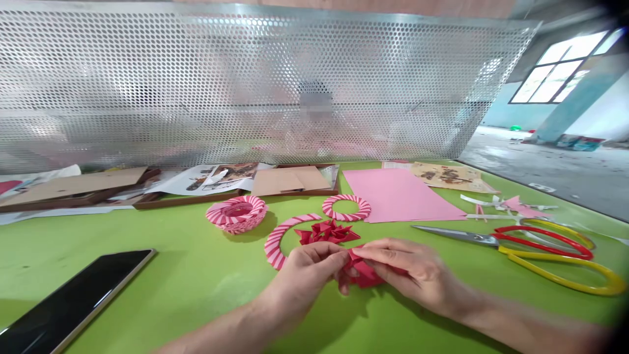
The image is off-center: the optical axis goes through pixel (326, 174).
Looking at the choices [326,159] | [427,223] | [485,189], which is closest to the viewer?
[427,223]

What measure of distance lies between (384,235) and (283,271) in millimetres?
191

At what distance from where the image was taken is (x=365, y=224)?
30.9cm

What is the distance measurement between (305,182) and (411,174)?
350 millimetres

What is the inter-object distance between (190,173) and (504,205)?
35.01 inches

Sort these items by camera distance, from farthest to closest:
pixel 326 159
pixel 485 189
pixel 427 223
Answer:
1. pixel 326 159
2. pixel 485 189
3. pixel 427 223

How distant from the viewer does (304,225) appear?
301 millimetres

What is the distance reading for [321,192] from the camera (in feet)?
1.286

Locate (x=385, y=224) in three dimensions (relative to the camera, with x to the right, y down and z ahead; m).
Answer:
(0.117, 0.131, 0.309)

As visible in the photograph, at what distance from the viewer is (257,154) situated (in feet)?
2.258

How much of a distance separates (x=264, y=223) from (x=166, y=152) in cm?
80.5

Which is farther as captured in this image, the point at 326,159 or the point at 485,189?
the point at 326,159

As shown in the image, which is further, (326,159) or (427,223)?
(326,159)

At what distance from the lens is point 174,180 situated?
481mm

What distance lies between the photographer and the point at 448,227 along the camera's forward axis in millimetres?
299

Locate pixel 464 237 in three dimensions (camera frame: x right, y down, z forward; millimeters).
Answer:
(236, 142, 265)

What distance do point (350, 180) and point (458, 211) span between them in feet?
0.878

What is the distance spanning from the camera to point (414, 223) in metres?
0.310

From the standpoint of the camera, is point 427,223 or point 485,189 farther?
point 485,189

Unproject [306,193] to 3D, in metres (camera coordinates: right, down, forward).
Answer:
(-0.052, 0.061, 0.389)

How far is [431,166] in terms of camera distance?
0.576 m

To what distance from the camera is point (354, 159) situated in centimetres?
63.8

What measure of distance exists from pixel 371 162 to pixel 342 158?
0.118 metres
